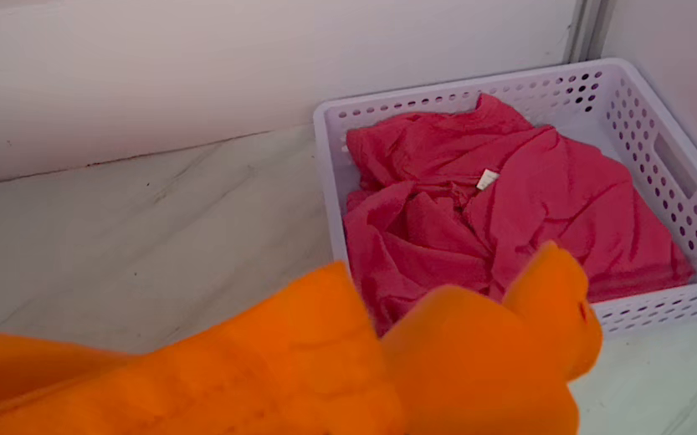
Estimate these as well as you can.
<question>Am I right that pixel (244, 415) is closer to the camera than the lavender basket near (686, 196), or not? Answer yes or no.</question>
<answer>Yes.</answer>
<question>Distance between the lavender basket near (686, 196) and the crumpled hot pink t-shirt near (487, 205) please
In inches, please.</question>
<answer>7.1 in.</answer>
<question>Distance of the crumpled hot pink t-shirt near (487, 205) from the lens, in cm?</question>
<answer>53.7 cm.</answer>
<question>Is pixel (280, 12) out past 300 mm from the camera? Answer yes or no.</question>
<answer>Yes.</answer>
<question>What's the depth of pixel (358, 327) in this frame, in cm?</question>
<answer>9.9 cm.</answer>
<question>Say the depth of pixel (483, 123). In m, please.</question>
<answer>0.589 m.</answer>
